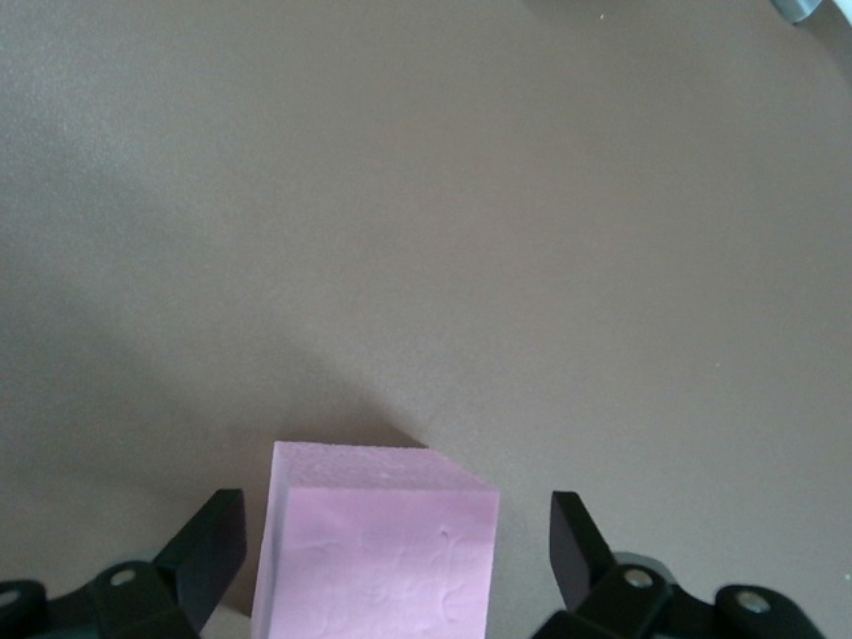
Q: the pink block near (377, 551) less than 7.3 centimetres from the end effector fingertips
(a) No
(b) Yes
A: b
